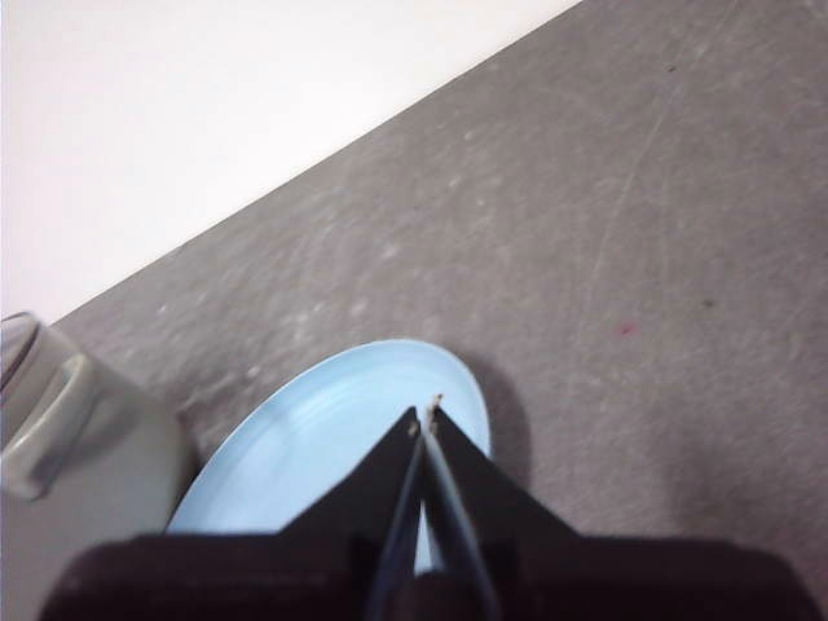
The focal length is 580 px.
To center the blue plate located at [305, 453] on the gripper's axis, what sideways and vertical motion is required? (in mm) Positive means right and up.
(-69, -132)
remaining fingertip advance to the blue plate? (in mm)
175
